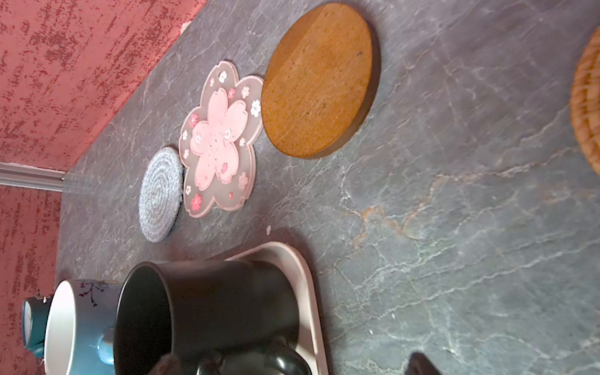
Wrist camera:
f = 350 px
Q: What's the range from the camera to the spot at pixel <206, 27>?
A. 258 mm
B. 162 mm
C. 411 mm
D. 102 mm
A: C
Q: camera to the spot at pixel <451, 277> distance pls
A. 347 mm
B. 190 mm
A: B
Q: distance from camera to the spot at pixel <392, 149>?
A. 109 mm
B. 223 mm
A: B
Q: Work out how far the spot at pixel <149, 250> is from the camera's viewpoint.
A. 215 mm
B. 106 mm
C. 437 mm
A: C
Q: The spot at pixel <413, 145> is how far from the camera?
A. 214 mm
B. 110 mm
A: A
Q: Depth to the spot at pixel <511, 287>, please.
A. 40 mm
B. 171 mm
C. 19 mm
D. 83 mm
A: B
